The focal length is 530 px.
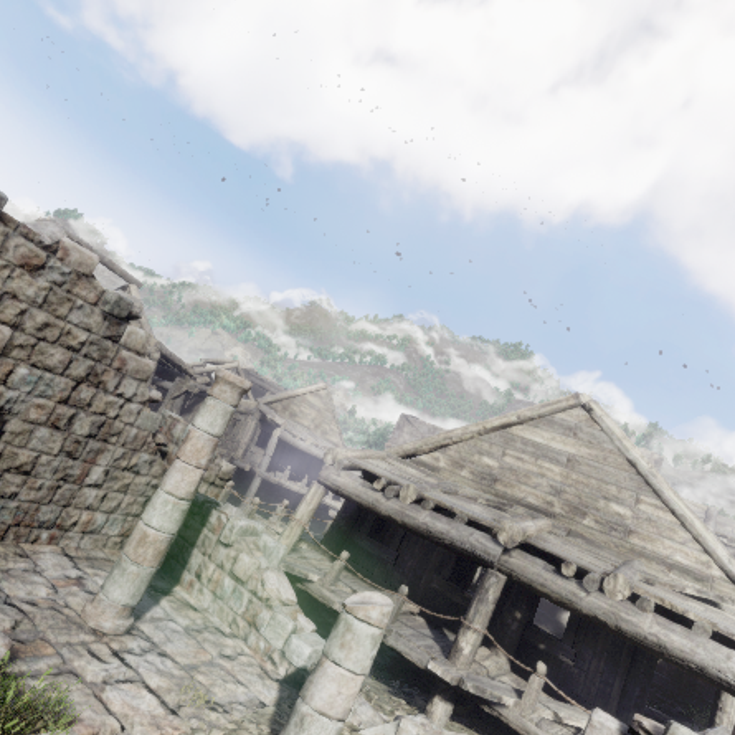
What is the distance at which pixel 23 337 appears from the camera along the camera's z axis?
7.58m

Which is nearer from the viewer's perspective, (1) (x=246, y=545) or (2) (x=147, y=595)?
(2) (x=147, y=595)

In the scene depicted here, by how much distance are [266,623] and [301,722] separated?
12.1ft

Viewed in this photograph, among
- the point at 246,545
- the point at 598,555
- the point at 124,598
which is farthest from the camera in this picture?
the point at 598,555

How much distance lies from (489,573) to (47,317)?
28.4ft

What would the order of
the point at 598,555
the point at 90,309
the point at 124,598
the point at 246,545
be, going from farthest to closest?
the point at 598,555
the point at 246,545
the point at 90,309
the point at 124,598

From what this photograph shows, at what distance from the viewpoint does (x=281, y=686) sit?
8039 millimetres

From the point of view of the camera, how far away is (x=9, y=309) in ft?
24.0

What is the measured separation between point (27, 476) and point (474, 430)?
32.4ft

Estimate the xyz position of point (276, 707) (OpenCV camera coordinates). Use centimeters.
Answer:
(-130, 482, 725)

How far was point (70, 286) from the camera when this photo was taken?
7974mm

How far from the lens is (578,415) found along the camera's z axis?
41.6 feet

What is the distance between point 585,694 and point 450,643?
2665 mm

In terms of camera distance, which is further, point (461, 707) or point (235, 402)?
point (461, 707)

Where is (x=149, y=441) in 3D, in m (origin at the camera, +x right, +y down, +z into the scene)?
(-4.25, 1.47, 9.95)

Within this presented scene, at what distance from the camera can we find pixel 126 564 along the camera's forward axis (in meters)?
7.13

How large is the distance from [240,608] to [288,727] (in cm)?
401

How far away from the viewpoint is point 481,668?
966 centimetres

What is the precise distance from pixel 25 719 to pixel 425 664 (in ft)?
21.8

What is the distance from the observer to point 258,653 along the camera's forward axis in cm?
868

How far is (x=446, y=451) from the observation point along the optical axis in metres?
14.0

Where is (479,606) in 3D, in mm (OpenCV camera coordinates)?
(1987, 4329, 9514)
